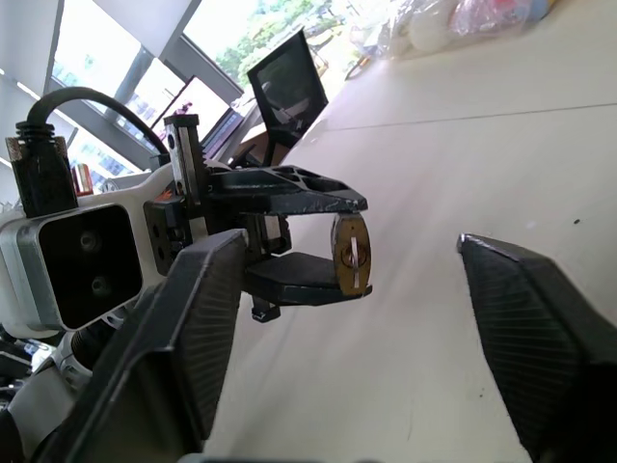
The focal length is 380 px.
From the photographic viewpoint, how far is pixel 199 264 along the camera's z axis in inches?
2.95

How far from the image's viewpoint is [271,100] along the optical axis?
115.0 cm

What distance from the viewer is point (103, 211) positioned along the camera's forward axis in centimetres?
14.8

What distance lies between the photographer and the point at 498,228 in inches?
9.78

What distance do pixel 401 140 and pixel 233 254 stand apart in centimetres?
38.0

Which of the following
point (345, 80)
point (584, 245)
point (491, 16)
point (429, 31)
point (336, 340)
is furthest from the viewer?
point (345, 80)

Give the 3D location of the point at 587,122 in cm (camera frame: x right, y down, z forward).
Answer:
(18.7, -7.2, 24.8)

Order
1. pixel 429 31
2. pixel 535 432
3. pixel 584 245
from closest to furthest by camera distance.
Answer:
pixel 535 432 → pixel 584 245 → pixel 429 31

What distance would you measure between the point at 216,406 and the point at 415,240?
0.254m

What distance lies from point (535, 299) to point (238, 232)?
2.61 inches

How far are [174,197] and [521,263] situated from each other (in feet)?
0.442

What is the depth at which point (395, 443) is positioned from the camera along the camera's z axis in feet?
0.698

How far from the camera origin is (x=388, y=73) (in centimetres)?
58.6

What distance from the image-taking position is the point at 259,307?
7.06 inches

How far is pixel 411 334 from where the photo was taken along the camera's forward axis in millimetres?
249

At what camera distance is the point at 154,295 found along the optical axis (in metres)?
0.069

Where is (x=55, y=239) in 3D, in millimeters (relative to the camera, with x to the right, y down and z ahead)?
(-85, 3, 130)

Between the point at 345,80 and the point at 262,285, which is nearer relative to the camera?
the point at 262,285

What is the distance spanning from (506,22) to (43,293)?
1.463 feet

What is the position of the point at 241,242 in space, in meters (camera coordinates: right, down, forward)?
(-0.016, 0.003, 0.097)

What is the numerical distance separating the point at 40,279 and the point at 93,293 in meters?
0.018

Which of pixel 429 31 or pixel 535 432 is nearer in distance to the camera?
pixel 535 432

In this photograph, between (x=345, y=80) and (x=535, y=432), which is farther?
(x=345, y=80)
